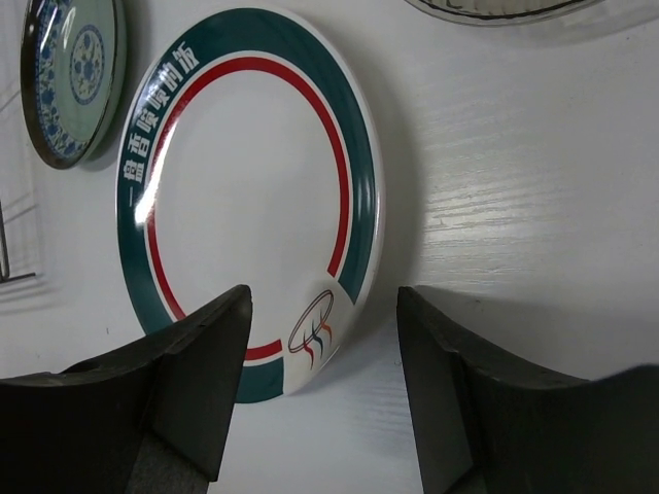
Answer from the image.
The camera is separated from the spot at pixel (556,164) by 0.120 m.
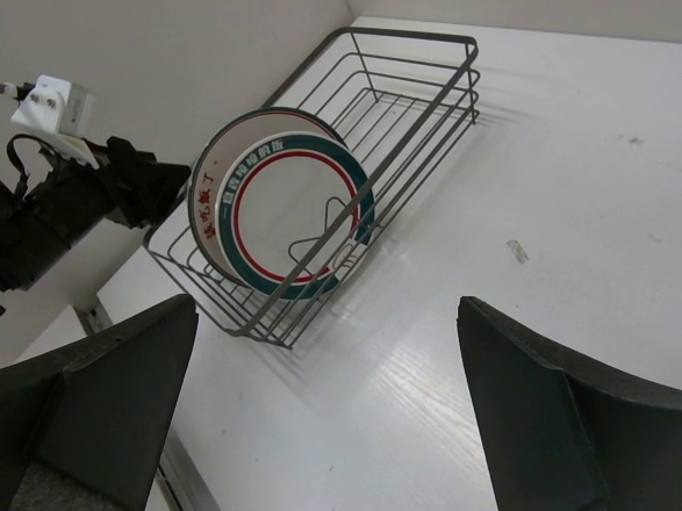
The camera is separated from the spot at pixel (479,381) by 0.126 m.
